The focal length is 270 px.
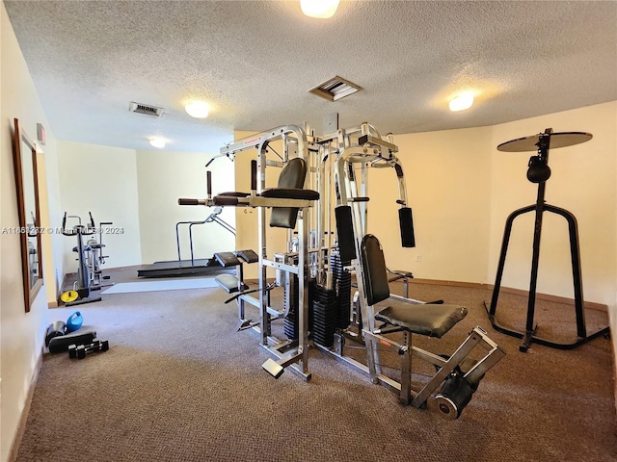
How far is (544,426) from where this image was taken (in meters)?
1.55

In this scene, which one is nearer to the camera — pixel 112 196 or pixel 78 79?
pixel 78 79

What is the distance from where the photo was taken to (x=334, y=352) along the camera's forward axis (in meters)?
2.27

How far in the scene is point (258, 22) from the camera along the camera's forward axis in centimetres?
174

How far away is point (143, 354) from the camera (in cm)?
232

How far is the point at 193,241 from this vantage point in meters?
6.08

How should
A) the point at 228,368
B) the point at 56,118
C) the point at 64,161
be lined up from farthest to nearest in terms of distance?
the point at 64,161, the point at 56,118, the point at 228,368

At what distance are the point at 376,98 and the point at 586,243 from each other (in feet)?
10.2

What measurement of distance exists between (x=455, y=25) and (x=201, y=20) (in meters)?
1.63

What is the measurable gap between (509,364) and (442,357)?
0.81m

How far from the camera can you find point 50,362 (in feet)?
7.18

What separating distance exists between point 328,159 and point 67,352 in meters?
2.88

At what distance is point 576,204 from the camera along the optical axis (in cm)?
337

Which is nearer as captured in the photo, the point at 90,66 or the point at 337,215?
the point at 337,215

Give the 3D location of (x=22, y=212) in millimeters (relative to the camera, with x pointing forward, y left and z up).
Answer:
(1778, 1865, 123)

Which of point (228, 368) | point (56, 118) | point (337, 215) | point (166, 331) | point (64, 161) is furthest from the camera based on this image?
point (64, 161)

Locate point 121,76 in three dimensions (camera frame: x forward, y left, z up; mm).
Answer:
(2426, 1660, 1377)

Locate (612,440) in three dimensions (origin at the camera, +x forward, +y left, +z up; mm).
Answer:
(1462, -1631, -1125)

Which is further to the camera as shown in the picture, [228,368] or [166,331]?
[166,331]

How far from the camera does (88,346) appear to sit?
7.58 ft

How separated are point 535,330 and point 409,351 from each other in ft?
6.53

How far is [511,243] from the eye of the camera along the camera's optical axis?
12.7ft

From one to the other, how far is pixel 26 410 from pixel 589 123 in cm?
576
